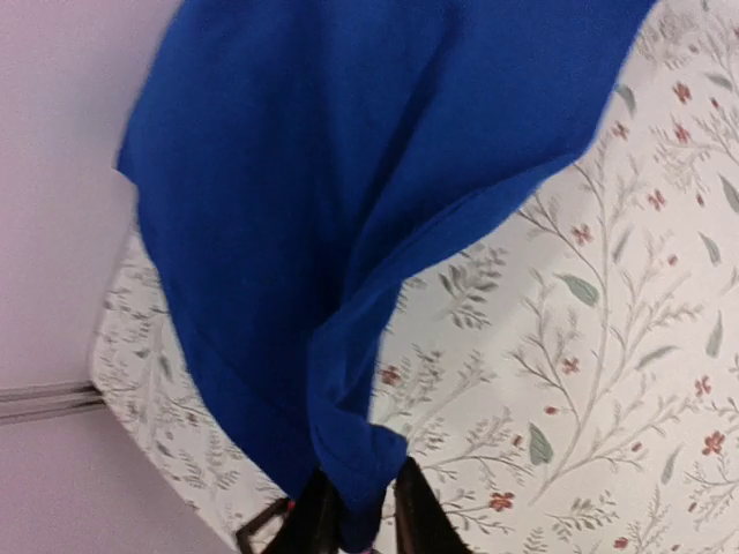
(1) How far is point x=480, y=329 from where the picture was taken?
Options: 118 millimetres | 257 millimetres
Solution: 257 millimetres
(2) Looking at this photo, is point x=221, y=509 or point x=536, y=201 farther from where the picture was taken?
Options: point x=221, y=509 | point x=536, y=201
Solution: point x=221, y=509
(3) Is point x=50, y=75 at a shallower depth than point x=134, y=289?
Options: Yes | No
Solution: Yes
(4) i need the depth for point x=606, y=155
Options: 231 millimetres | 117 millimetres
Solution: 231 millimetres
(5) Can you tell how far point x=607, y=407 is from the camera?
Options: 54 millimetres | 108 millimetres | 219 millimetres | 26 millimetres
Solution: 219 millimetres
